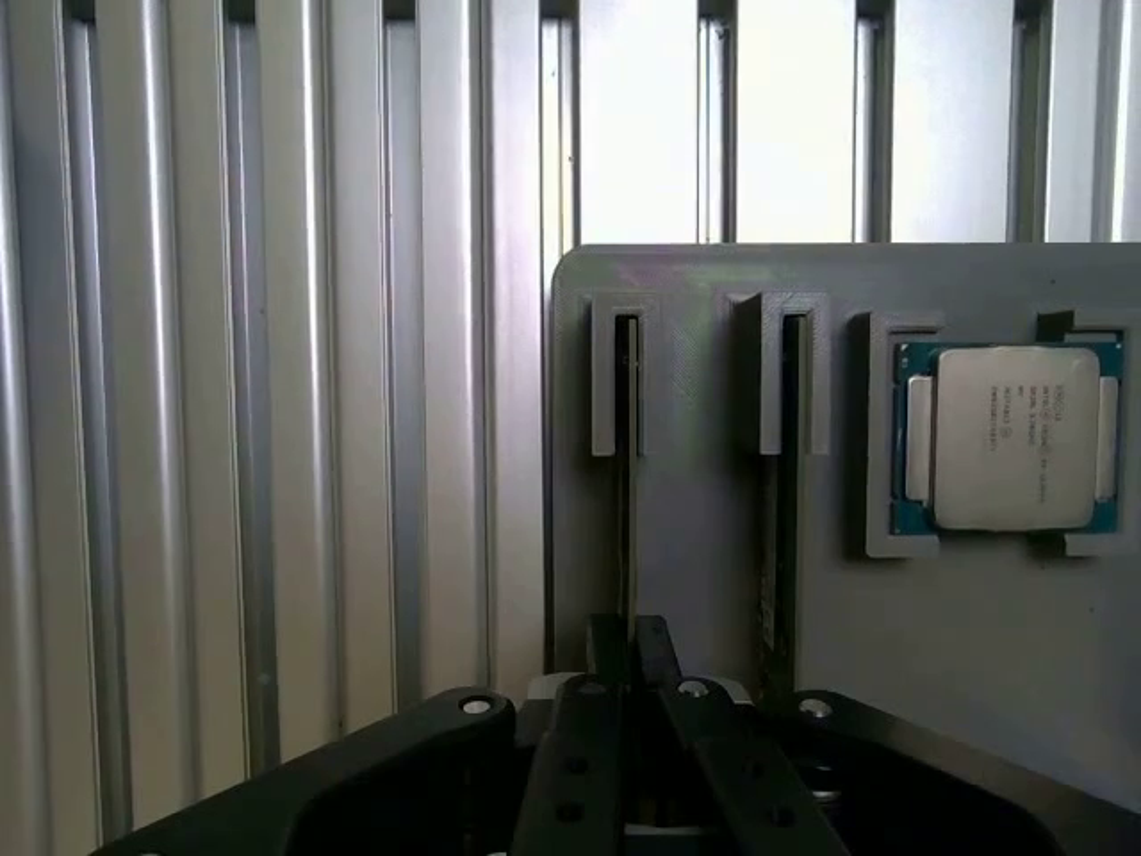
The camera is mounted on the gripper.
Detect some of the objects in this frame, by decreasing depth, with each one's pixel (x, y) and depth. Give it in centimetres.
- gray plastic tray: [1026, 651]; 17.5 cm
- silver CPU processor: [1008, 437]; 15.8 cm

